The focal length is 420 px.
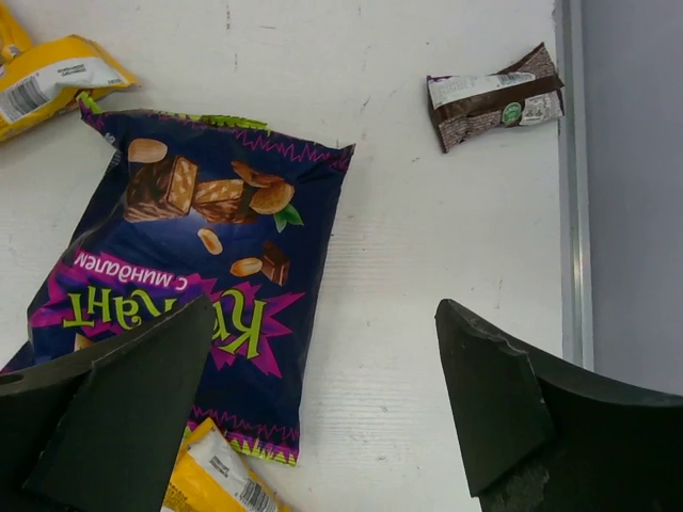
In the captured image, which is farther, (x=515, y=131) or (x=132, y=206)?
(x=515, y=131)

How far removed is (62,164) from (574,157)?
414 millimetres

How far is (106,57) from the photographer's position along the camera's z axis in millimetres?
297

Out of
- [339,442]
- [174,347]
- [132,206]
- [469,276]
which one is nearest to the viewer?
[174,347]

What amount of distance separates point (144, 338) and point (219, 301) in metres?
0.155

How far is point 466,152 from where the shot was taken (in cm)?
34.0

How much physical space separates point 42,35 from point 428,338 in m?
0.372

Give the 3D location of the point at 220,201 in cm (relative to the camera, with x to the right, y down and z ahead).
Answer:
(-7.3, -3.7, 25.1)

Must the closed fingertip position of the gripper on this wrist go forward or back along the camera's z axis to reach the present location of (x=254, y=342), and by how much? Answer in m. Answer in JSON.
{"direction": "forward", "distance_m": 0.115}

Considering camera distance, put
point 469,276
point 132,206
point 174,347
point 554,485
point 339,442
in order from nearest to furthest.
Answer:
point 554,485, point 174,347, point 132,206, point 339,442, point 469,276

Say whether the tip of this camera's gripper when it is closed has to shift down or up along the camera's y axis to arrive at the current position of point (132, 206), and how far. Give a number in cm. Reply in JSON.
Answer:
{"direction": "up", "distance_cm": 4.8}

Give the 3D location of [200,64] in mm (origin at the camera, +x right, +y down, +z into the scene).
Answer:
(-110, -154, 322)

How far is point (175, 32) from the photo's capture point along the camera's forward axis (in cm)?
32.1

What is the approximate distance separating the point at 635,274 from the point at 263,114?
0.321 m

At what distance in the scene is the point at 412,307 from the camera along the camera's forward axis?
32.6cm

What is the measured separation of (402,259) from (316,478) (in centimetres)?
17.7

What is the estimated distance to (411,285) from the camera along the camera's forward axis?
327 mm

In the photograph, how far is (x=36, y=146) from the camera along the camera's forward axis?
0.304 m

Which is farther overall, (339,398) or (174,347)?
(339,398)

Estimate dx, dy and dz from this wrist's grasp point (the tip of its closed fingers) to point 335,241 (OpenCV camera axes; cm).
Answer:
(0.1, -3.3, 17.3)

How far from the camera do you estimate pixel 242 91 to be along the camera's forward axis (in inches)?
12.74

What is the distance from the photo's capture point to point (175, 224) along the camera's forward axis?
0.242m

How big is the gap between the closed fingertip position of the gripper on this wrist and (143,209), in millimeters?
146

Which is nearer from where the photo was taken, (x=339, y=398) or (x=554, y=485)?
(x=554, y=485)

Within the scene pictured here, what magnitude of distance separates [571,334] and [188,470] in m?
0.310

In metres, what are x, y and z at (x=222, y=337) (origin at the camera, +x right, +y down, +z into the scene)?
(-0.074, 0.046, 0.258)

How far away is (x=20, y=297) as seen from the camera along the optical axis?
29.6 centimetres
